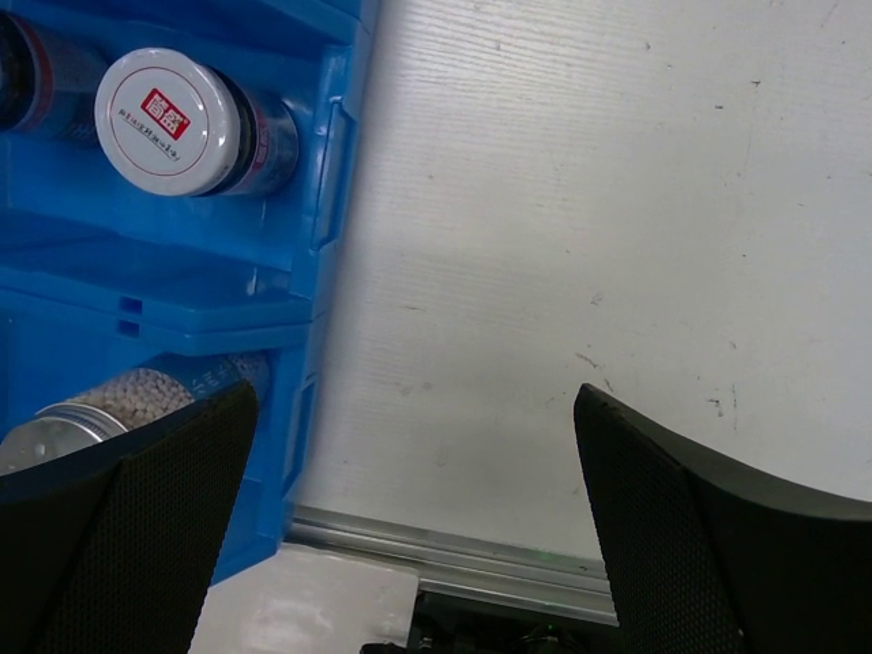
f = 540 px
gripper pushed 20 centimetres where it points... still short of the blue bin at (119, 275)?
No.

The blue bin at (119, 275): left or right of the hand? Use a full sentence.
To reach the blue bin at (119, 275), the hand has to go left.

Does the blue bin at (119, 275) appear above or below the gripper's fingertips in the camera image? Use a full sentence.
The blue bin at (119, 275) appears above the gripper's fingertips in the camera image.

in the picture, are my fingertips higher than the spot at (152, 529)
Yes.

